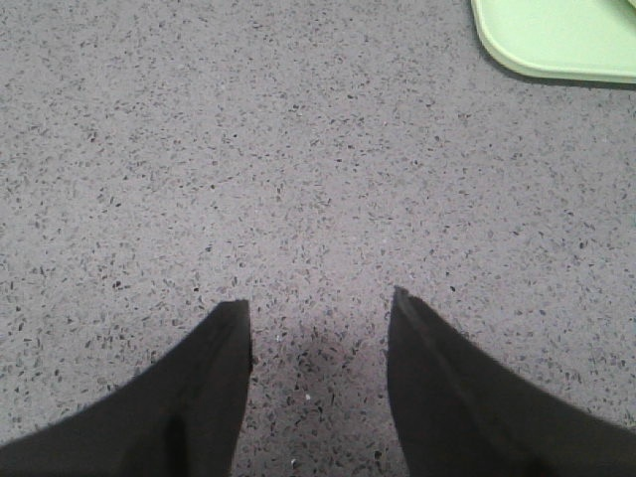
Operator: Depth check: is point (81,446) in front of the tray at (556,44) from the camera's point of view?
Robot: Yes.
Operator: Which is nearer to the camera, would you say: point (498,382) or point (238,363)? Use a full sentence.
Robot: Comparing how far point (498,382) and point (238,363) are from the camera, the nearer is point (498,382).
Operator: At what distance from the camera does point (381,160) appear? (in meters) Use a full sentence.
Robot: Seen from the camera, point (381,160) lies at a depth of 0.254 m.
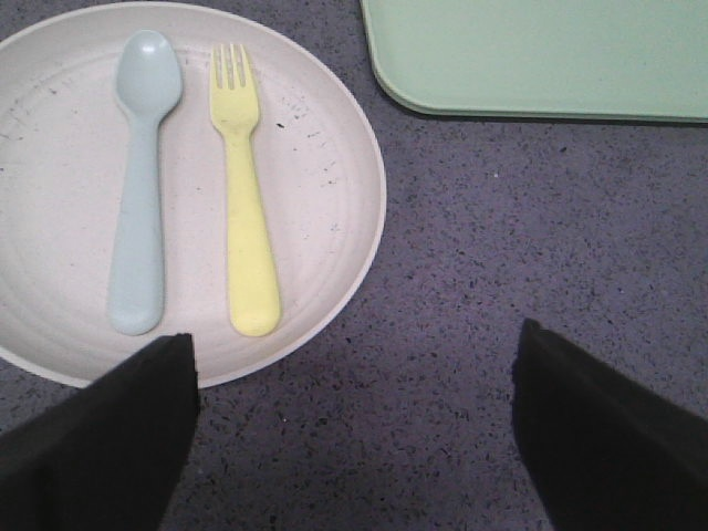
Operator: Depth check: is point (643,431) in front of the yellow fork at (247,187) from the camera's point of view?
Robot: Yes.
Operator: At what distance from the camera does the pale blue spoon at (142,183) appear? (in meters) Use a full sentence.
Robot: Seen from the camera, the pale blue spoon at (142,183) lies at a depth of 0.257 m.
